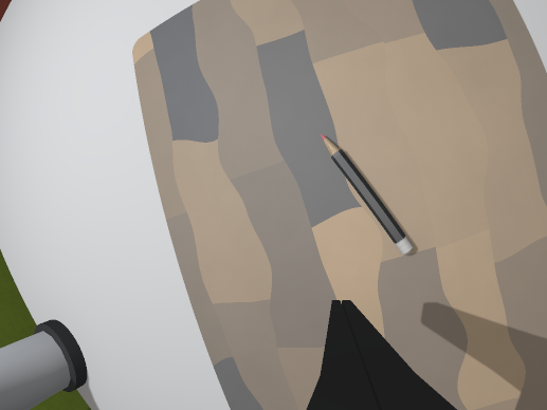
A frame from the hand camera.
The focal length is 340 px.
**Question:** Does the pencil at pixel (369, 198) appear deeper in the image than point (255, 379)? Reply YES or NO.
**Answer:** NO

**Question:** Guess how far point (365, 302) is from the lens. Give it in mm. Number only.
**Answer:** 208

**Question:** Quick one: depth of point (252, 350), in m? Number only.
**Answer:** 0.240

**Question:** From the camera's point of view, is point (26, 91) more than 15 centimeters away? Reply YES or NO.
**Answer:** YES

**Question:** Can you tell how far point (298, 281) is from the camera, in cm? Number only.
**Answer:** 22.3

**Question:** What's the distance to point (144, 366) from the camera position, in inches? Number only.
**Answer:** 11.3

